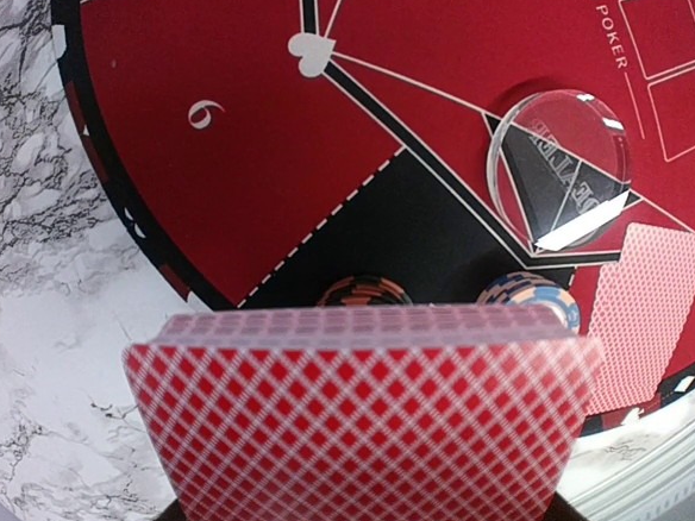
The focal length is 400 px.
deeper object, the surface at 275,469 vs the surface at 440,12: The surface at 440,12
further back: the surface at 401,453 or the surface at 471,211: The surface at 471,211
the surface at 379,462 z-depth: 4.9 centimetres
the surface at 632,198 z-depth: 13.9 centimetres
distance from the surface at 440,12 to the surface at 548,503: 14.3 centimetres
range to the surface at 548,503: 5.3 centimetres
